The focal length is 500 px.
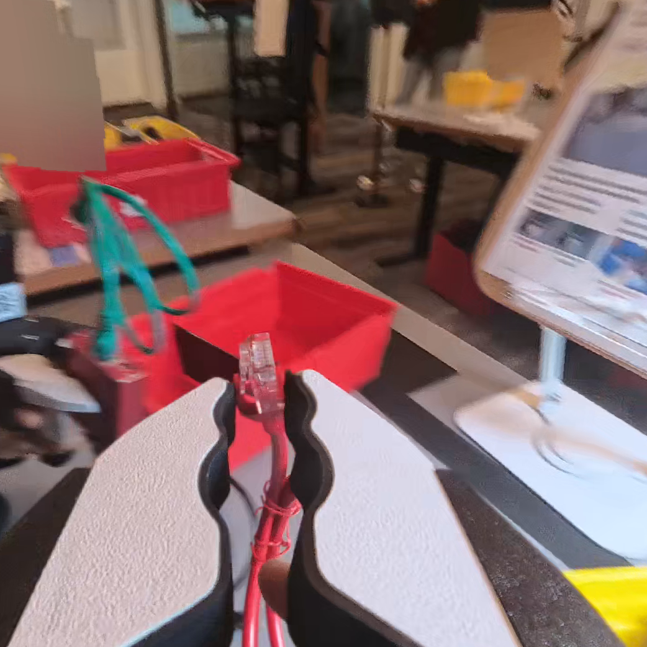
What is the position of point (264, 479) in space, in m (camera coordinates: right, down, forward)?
(-0.066, 0.168, 0.498)

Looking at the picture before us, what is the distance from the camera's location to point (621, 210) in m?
0.469

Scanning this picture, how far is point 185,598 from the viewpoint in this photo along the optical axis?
62 millimetres

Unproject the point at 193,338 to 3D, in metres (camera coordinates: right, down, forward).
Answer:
(-0.164, 0.025, 0.598)

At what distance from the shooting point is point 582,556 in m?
0.437

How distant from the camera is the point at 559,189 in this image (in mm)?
515

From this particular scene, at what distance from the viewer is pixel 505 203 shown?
0.556m

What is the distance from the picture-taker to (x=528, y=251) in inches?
20.65

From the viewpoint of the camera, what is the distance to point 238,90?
13.882 feet

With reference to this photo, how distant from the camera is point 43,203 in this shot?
2.872 feet

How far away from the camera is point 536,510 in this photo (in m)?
0.482
